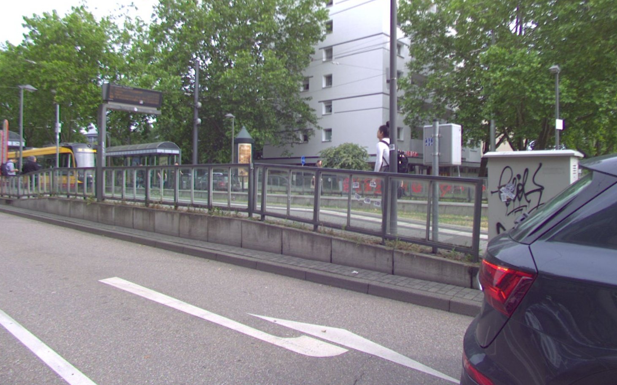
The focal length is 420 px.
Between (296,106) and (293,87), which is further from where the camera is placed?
(296,106)

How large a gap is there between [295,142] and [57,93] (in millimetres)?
26987

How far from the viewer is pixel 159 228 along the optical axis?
9.11 metres

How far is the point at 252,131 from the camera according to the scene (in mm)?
36764

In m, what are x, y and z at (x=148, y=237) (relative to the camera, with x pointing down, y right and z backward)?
(0.91, -3.32, -8.80)

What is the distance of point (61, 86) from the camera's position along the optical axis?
38161mm

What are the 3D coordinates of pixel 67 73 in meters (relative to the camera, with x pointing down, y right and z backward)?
(-10.86, -22.62, -39.13)

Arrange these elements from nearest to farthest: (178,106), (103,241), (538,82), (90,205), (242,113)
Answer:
(103,241), (90,205), (538,82), (242,113), (178,106)

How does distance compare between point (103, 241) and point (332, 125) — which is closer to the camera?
point (103, 241)

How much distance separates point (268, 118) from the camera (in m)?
37.0

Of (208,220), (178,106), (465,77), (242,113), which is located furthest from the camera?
(178,106)

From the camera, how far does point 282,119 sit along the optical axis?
47474 mm

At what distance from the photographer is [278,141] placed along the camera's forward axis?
3942 centimetres

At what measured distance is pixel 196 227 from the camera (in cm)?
820

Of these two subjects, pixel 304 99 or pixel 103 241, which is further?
pixel 304 99

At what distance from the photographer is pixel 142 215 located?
958 cm

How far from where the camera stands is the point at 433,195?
5.13m

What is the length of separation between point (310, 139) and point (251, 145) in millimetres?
12873

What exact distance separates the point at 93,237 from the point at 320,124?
116 ft

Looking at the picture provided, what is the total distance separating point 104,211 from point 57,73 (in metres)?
33.9

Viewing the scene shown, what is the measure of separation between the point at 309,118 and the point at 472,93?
14666mm

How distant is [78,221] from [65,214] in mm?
1264

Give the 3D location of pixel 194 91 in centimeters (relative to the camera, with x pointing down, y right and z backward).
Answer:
(-965, -1110, -4066)
